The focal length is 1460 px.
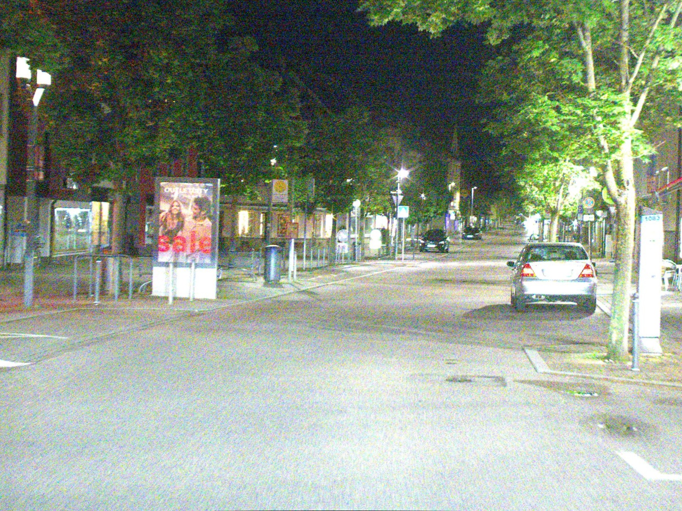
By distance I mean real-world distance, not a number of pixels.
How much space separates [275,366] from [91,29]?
51.0ft

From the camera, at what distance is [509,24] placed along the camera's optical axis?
63.3ft

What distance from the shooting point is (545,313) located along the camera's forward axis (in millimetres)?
29593

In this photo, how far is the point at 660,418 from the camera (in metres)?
12.9

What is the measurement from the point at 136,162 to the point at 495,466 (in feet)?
75.0

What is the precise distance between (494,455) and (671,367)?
782 centimetres

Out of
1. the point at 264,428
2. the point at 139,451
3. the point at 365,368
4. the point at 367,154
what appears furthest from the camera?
the point at 367,154

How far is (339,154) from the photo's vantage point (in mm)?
65769

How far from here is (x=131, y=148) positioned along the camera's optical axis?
31.7 meters

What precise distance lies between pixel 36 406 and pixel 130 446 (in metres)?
2.40

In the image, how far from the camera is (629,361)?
1780 cm

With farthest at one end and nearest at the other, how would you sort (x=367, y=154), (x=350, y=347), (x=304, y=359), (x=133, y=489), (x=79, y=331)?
(x=367, y=154) > (x=79, y=331) > (x=350, y=347) > (x=304, y=359) > (x=133, y=489)

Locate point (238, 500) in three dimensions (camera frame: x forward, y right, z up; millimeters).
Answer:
(8391, -589, -1404)

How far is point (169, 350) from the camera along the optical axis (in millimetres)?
18555

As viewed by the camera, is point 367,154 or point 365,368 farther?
point 367,154

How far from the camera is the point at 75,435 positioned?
428 inches

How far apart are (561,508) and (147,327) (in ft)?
50.1

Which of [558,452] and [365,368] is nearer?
[558,452]

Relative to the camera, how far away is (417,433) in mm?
11319

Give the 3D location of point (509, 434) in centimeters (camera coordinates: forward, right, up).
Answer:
(1146, 132, -139)

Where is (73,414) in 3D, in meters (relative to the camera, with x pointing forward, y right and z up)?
(11.86, -2.18, -1.29)

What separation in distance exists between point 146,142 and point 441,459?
21.8m

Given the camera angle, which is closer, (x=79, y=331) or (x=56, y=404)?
(x=56, y=404)
